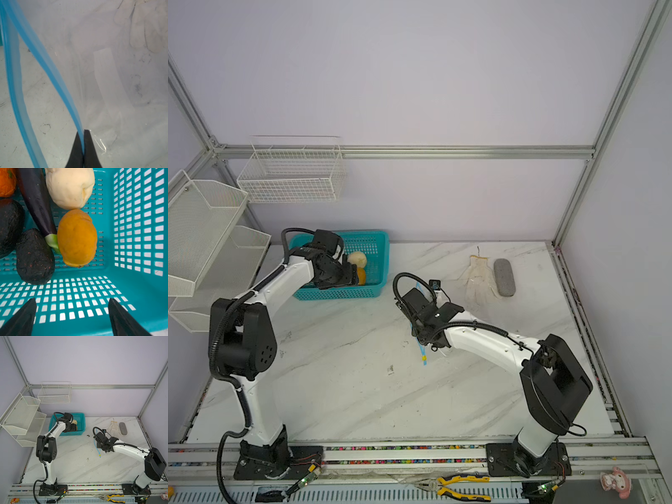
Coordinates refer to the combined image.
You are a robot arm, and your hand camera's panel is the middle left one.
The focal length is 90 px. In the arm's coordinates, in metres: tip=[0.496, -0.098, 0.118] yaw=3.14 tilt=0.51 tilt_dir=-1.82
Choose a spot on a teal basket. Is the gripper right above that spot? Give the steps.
Teal basket: at (137, 226)
Spot straight below the gripper: (67, 283)
Gap right in the picture ≈ 0.107 m
Gap up in the picture ≈ 0.087 m
Picture right, in the arm's axes = (cos(yaw), sin(yaw)) = (cos(3.14), sin(3.14)) = (-1.000, 0.002)
Picture up, in the arm's axes = (-sin(yaw), cos(yaw)) = (-0.002, -1.000)
Move = gap right · picture right + gap up · picture up = 0.107 · (-1.000, 0.002) + 0.087 · (-0.002, -1.000) = (-0.107, -0.087) m
New position = tip + move = (0.496, -0.098) + (-0.107, -0.087) = (0.389, -0.185) m
Length of the move = √((-0.107)² + (-0.087)²) = 0.138 m
Lined up (within 0.02 m)? 0.138 ≥ 0.02, so no
